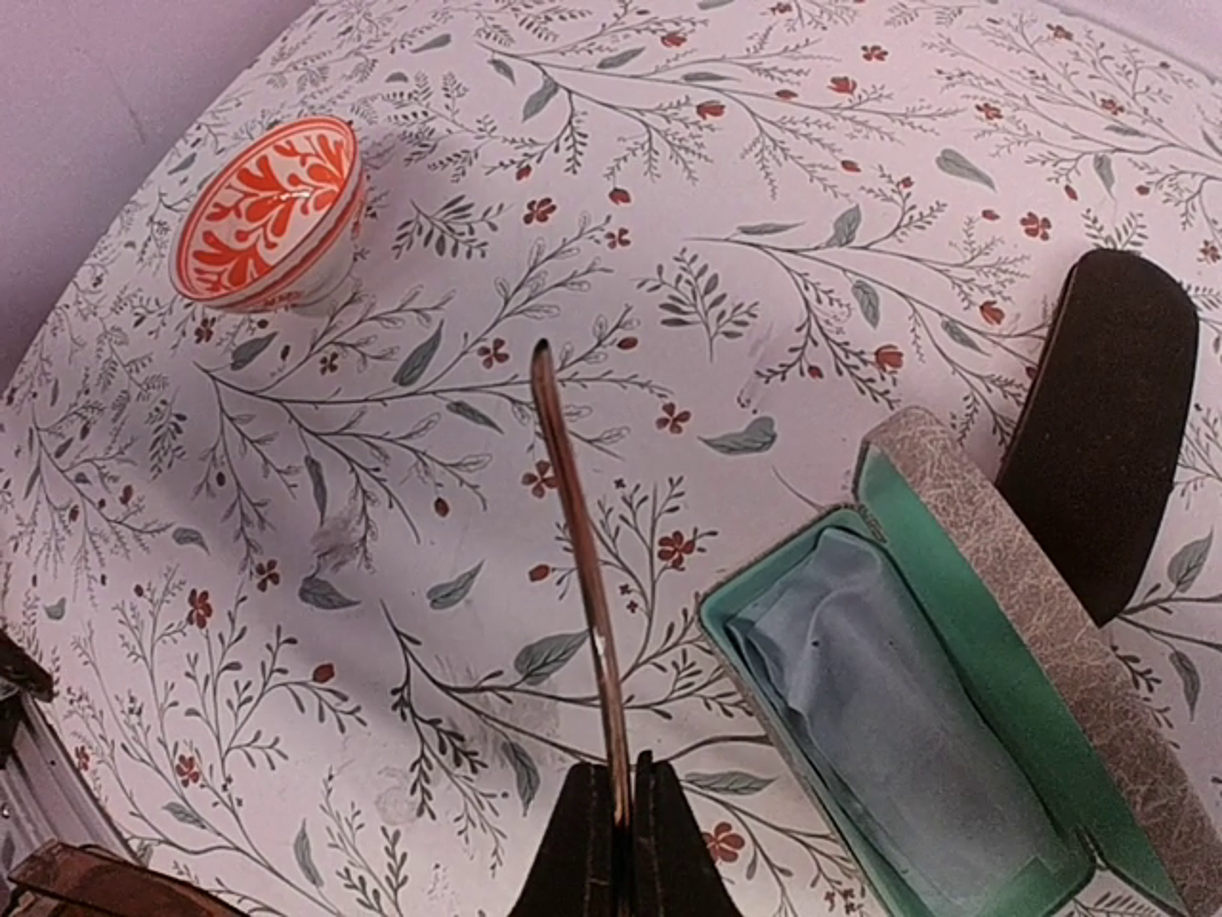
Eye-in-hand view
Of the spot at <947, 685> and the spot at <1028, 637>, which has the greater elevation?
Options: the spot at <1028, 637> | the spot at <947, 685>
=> the spot at <1028, 637>
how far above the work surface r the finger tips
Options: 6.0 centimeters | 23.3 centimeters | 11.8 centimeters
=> 11.8 centimeters
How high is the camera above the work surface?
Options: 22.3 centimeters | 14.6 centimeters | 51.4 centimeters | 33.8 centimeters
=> 22.3 centimeters
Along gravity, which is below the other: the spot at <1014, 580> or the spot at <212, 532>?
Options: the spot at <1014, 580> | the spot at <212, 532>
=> the spot at <212, 532>
